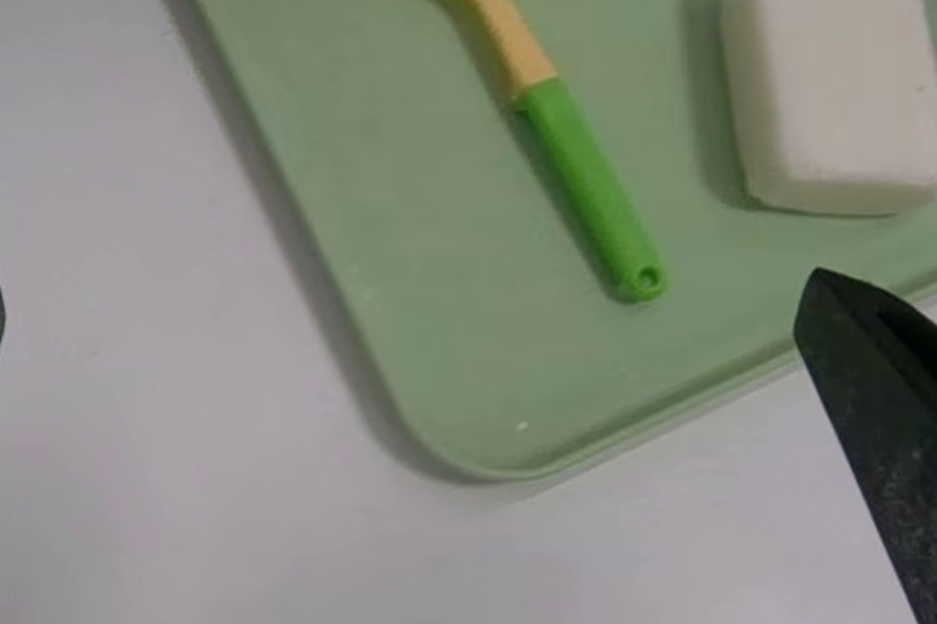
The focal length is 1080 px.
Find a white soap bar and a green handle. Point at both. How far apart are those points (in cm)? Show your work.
White soap bar: pixel (836, 87), depth ≈ 32.9 cm
Green handle: pixel (548, 104), depth ≈ 33.5 cm
Offset across the image ≈ 8.8 cm
Depth offset = 33.5 - 32.9 = 0.6 cm
Total distance = sqrt(offset across the image^2 + depth offset^2) = sqrt(8.8^2 + 0.6^2) = 8.8 cm
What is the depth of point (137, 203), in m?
0.328
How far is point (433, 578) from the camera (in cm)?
30.0
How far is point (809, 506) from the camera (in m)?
0.317
